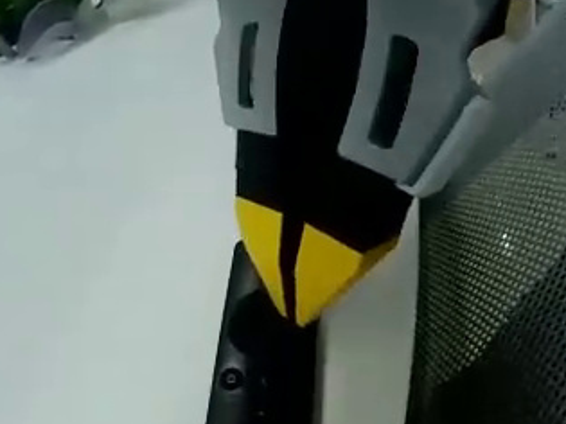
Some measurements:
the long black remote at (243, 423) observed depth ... 11.7 centimeters
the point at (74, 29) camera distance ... 48.1 centimeters
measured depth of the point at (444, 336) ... 15.7 centimeters
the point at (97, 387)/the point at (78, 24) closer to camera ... The point at (97, 387)
